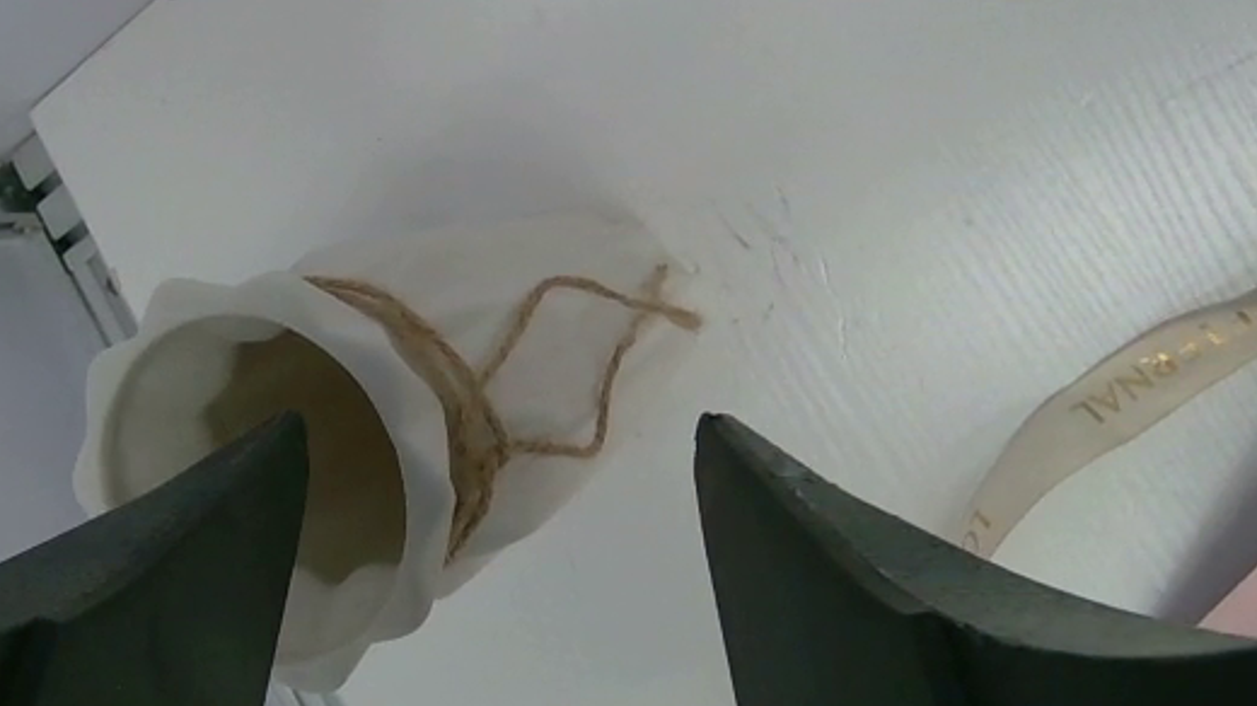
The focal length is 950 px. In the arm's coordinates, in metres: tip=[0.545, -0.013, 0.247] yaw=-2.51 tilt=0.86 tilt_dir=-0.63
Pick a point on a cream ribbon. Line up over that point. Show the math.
Cream ribbon: pixel (1197, 349)
Where the gripper would land: (576, 393)
Gap right in the picture ≈ 0.161 m
Gap up in the picture ≈ -0.002 m
Picture right, in the arm's axes = (cos(yaw), sin(yaw)) = (cos(-2.51), sin(-2.51)) = (-0.807, -0.590)
Picture up, in the arm's axes = (-sin(yaw), cos(yaw)) = (0.590, -0.807)
Move = gap right × picture right + gap up × picture up = 0.161 × (-0.807, -0.590) + (-0.002) × (0.590, -0.807) = (-0.131, -0.093) m
Goal = tip + move = (0.545, -0.013) + (-0.131, -0.093) = (0.414, -0.106) m
Distance to move = √((-0.131)² + (-0.093)²) = 0.161 m
Lined up before moving (within 0.02 m)? 0.161 ≥ 0.02, so no
